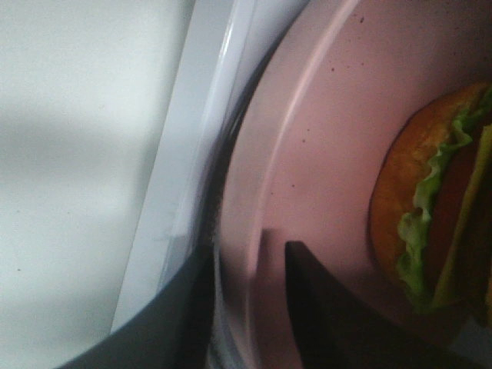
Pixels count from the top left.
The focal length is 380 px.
Prompt: If one arm comes in from the left edge of the photo and another from the right, which arm is farther from the burger, left or right?
A) left
B) right
Response: A)

Prompt: Suppose the burger gets bumped leftward in the photo. Does that move it toward the centre?
A) yes
B) no
Response: A)

